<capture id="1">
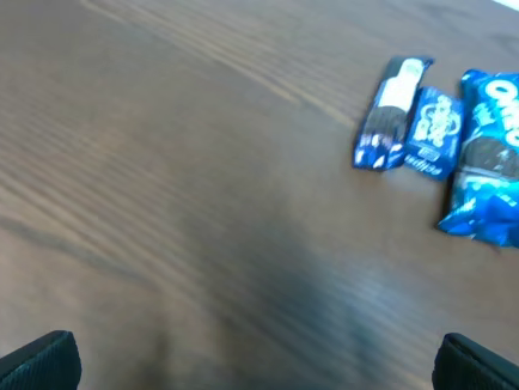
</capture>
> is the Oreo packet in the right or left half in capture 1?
Right.
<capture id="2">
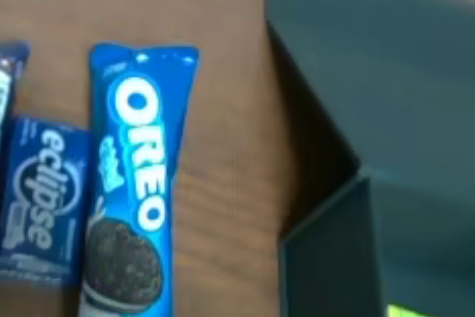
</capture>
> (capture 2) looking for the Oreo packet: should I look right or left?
Left.
